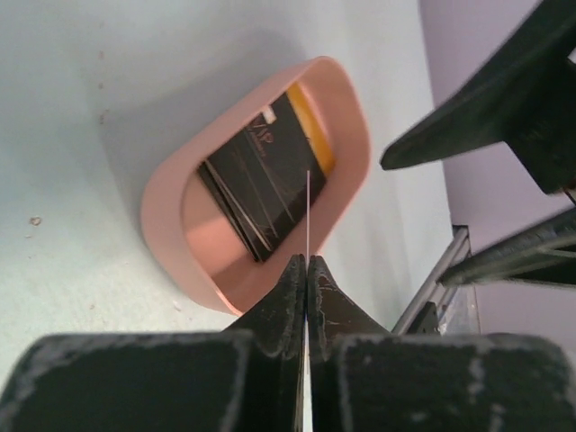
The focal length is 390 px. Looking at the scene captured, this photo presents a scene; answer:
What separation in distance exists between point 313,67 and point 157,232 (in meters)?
0.16

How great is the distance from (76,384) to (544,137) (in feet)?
0.69

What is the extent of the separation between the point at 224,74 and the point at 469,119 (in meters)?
0.16

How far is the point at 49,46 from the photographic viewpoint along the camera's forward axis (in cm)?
17.7

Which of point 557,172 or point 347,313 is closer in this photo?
point 347,313

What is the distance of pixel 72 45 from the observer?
184 millimetres

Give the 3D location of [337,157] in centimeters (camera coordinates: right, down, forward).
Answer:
(4.2, -4.9, 32.4)

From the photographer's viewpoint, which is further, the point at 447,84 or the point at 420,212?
the point at 447,84

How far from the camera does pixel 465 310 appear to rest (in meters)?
0.64

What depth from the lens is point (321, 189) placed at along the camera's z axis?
310 millimetres

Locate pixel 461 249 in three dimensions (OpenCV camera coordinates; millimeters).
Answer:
(292, 57, 631)

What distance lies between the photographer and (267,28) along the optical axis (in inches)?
11.17

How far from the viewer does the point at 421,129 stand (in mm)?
168

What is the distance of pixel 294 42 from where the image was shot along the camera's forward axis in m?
0.31

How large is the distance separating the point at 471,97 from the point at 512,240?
64 mm

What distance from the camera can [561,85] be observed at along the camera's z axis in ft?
0.54

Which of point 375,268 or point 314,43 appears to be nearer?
point 314,43
